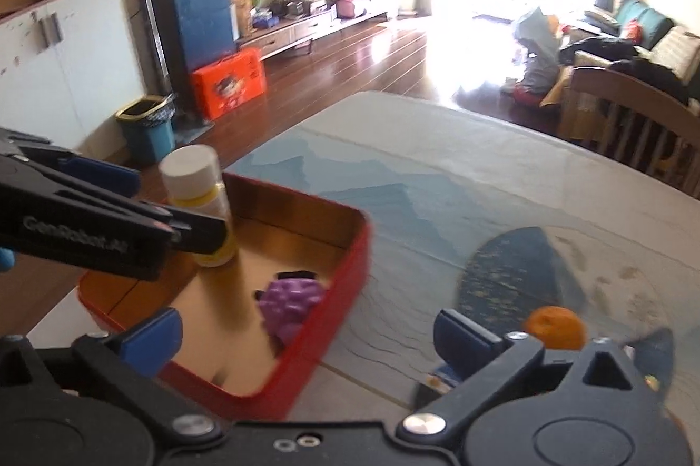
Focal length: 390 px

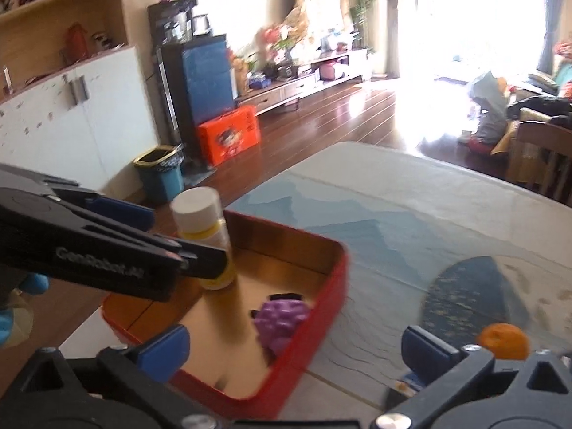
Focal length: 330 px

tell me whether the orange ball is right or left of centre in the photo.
right

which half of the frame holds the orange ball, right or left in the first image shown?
right

